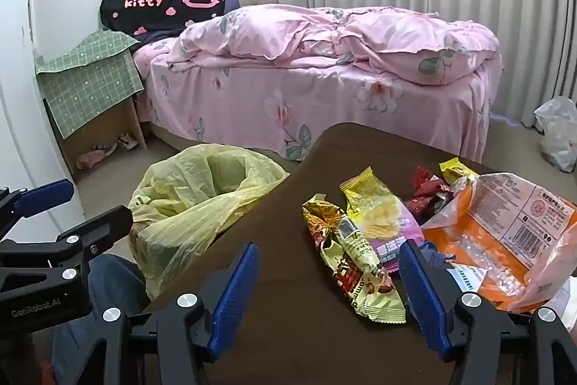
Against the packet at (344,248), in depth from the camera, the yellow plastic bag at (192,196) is farther.
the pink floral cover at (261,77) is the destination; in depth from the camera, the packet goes farther
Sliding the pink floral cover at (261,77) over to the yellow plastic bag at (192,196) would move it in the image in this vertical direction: down.
